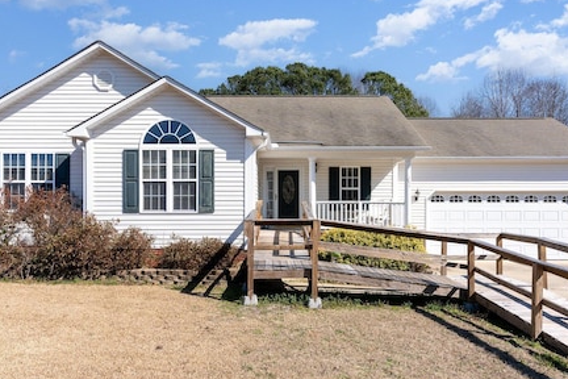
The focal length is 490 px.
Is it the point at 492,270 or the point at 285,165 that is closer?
the point at 492,270

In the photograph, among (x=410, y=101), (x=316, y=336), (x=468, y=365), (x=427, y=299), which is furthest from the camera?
(x=410, y=101)

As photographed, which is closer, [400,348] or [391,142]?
[400,348]

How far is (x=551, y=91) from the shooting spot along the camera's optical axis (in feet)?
134

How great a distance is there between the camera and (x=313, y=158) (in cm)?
1416

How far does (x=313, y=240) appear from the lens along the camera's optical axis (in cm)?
824

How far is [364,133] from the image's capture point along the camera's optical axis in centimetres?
1531

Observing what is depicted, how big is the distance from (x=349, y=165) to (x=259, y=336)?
394 inches

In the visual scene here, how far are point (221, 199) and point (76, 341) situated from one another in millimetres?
6024

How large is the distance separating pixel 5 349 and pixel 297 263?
4.64 meters

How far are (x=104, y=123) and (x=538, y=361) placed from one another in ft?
33.2

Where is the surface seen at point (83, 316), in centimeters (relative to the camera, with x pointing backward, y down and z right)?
(-762, 195, -309)

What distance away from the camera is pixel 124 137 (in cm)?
1183

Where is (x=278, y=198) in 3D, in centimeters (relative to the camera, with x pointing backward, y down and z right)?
(-1595, 28, -19)

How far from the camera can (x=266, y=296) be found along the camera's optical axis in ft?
29.4

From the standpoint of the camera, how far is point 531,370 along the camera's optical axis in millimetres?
5219

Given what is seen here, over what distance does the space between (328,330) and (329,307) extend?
60.1 inches

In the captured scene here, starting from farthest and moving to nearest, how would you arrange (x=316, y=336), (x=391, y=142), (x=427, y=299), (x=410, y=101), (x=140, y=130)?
(x=410, y=101) → (x=391, y=142) → (x=140, y=130) → (x=427, y=299) → (x=316, y=336)

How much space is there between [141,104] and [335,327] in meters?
7.46

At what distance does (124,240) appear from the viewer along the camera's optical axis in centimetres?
1108

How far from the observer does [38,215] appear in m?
11.0

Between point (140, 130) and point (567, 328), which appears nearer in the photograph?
point (567, 328)

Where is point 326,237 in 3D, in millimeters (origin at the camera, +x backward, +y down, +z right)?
(-13151, 1282, 1145)
